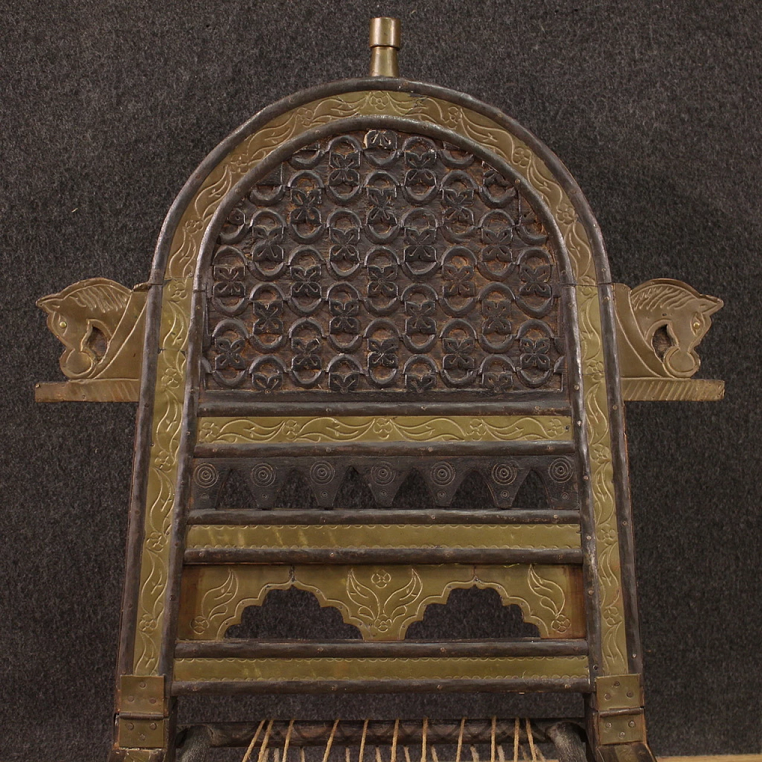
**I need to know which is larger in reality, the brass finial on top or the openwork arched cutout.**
the openwork arched cutout

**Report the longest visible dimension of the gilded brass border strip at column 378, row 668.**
~36.8 cm

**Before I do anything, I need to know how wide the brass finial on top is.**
~2.7 cm

